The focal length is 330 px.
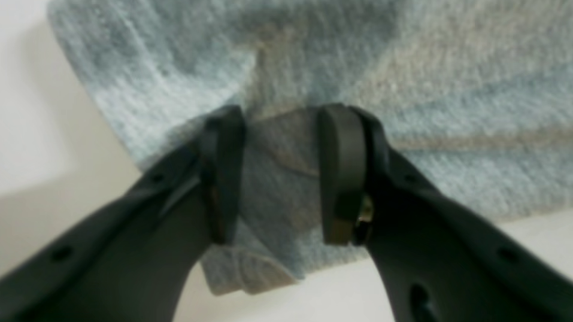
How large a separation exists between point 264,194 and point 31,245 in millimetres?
114

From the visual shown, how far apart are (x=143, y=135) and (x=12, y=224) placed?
0.331ft

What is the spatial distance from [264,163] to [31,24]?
98mm

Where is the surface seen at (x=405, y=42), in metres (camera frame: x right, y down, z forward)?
(0.036, -0.036, 0.096)

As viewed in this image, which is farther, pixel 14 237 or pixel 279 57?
pixel 14 237

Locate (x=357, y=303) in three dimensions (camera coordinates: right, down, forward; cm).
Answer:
(3.0, 6.1, 14.1)

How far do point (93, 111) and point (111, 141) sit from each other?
13 millimetres

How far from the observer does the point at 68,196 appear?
0.444ft

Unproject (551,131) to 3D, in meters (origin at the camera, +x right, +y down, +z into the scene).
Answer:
(0.086, -0.010, 0.103)

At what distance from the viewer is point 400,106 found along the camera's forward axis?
4.05 inches

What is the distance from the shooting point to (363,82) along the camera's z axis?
3.86 inches

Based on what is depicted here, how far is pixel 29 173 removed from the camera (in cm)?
13.3

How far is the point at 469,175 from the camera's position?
10.8cm

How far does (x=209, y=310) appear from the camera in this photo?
5.83 inches

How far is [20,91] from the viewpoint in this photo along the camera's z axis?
0.122 m

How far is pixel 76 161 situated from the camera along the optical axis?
0.130 m

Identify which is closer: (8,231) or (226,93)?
(226,93)

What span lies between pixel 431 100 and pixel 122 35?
0.304 ft

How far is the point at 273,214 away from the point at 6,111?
11.2 cm

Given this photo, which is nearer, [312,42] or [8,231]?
[312,42]

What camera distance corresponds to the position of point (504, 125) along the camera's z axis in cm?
10.4
